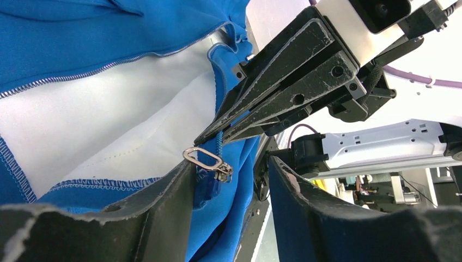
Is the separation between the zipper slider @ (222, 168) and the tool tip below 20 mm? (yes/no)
yes
